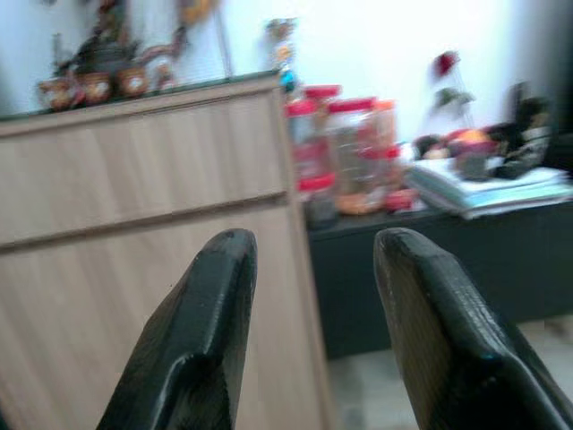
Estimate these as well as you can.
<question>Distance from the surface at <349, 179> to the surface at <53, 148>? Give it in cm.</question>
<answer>Close to 58.5 cm.</answer>
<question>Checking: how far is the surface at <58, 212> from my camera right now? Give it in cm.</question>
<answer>I'd say 53.1 cm.</answer>
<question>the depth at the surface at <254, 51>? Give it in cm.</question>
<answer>About 100.5 cm.</answer>
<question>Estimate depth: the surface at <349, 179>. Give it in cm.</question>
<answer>The surface at <349, 179> sits about 84.9 cm away.</answer>
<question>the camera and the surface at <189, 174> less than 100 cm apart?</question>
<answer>Yes</answer>
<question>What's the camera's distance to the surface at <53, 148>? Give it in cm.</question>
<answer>It's 50.1 cm away.</answer>
